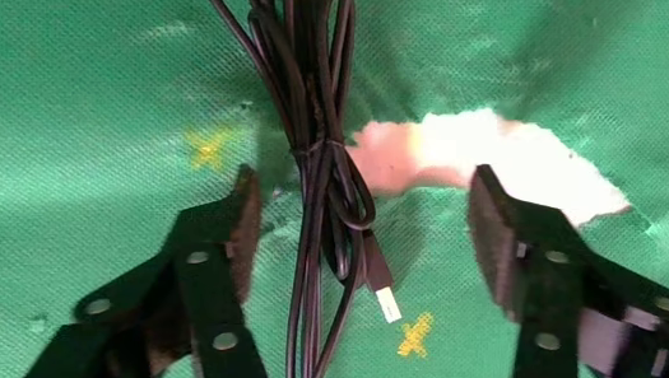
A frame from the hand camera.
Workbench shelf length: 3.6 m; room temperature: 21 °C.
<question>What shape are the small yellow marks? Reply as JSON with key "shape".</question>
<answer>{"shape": "cross"}</answer>
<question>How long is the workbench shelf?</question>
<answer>The workbench shelf is 3.6 m long.</answer>
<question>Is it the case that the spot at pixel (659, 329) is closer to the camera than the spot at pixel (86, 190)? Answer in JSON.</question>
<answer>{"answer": true}</answer>
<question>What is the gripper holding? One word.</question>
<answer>Nothing</answer>
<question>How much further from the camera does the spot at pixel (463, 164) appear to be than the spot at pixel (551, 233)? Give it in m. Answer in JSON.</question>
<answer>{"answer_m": 0.054}</answer>
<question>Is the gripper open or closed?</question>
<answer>It's open.</answer>
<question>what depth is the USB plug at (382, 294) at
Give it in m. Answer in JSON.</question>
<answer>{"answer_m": 0.180}</answer>
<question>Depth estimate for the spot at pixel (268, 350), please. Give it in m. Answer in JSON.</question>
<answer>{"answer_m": 0.180}</answer>
